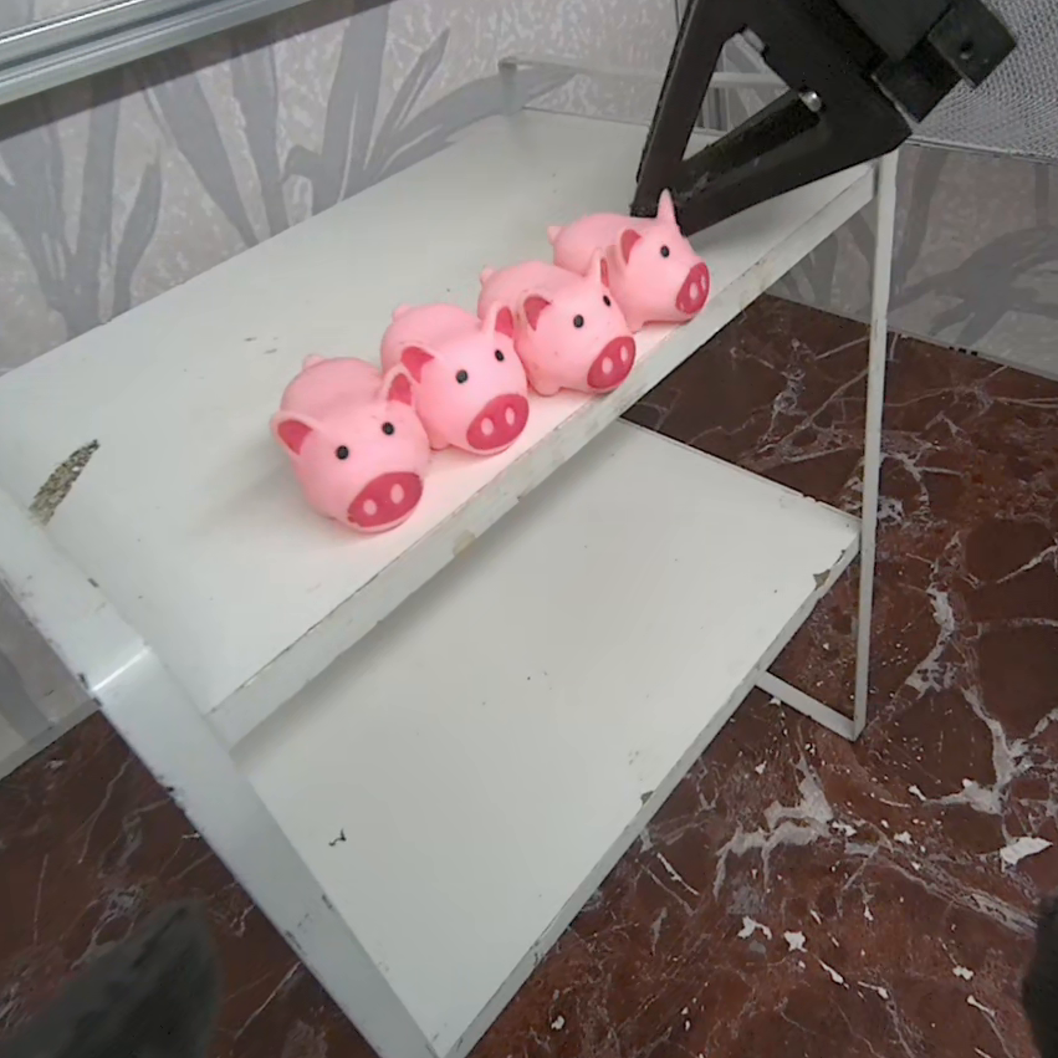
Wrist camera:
- I'm curious how wide the pink pig seen at column 348, row 430 is. Tell me briefly.
- That'd be about 3.8 centimeters.
- Please report the distance between the lens and the pink pig seen at column 348, row 430. Tell me briefly.
- I'd estimate 19.0 centimeters.
